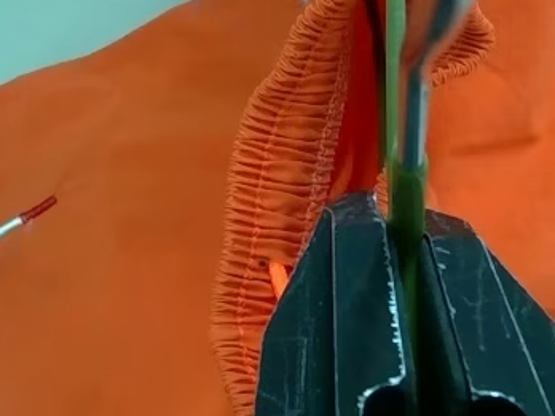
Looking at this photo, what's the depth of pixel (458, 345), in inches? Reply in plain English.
Somewhere near 2.4in.
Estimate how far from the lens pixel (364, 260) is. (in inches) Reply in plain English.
Approximately 2.8in.
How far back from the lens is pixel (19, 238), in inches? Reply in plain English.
9.5in or so.
